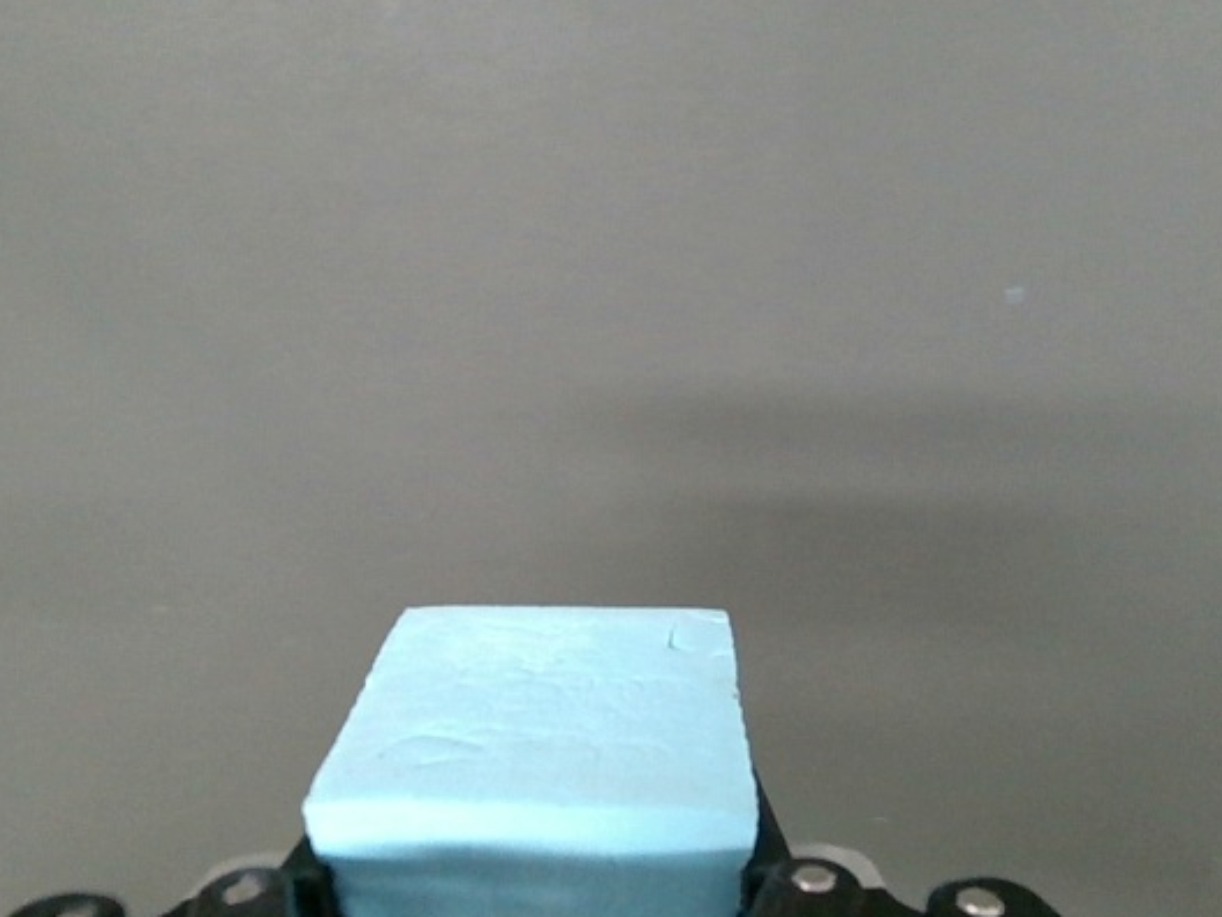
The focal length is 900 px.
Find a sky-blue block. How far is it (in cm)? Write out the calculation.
Pixel: (531, 802)
Opposite edges: (306, 825), (755, 825)
Apparent span = 755 - 306 = 449 px
Actual span ~ 5.9 cm
Depth = focal length * actual span / apparent span = 900 * 5.9 / 449 = 11.8 cm
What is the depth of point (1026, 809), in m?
0.62
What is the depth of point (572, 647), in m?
0.15
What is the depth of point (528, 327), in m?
0.51
